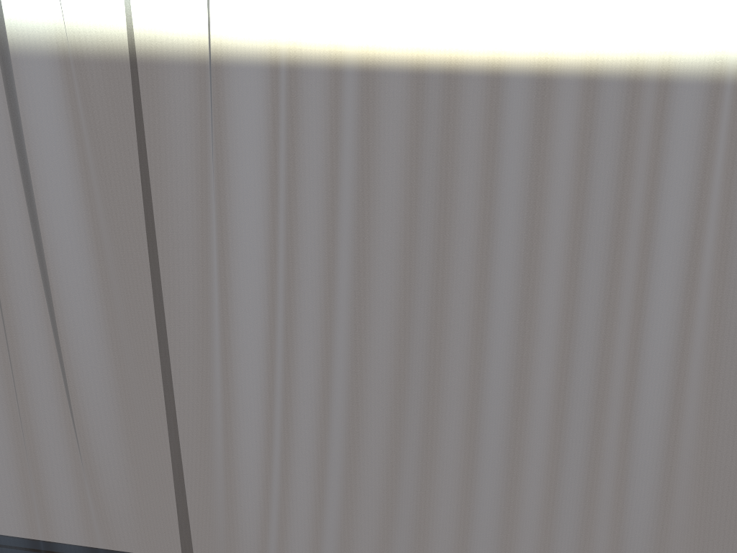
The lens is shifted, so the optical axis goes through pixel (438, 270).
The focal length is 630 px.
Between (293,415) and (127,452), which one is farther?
(127,452)

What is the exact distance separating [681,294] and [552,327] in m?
0.22

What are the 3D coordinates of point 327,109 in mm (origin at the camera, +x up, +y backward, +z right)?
(266, -1050, -184)

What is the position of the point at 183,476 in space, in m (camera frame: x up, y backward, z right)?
(-0.41, -1.26, -0.51)

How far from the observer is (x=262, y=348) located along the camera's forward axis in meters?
1.17

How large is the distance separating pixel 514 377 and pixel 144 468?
782 millimetres

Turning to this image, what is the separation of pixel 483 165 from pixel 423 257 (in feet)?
0.60

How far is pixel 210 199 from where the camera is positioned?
111 cm

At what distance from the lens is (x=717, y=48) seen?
0.87 metres

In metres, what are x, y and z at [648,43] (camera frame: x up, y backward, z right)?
(0.33, -0.92, 0.31)

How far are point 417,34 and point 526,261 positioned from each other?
39 centimetres

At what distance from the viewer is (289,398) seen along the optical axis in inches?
45.5

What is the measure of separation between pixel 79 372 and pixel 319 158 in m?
0.62

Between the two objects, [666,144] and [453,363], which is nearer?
[666,144]

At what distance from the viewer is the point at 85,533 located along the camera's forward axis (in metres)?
1.36

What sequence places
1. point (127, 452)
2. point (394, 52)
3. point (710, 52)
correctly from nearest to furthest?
1. point (710, 52)
2. point (394, 52)
3. point (127, 452)

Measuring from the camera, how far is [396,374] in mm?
1154

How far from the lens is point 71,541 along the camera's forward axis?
53.1 inches

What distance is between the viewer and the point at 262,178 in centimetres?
108

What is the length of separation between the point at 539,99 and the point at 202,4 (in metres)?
0.57

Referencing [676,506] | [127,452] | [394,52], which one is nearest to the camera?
[394,52]

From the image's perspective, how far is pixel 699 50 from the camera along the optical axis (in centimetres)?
90

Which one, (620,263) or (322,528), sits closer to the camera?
(620,263)
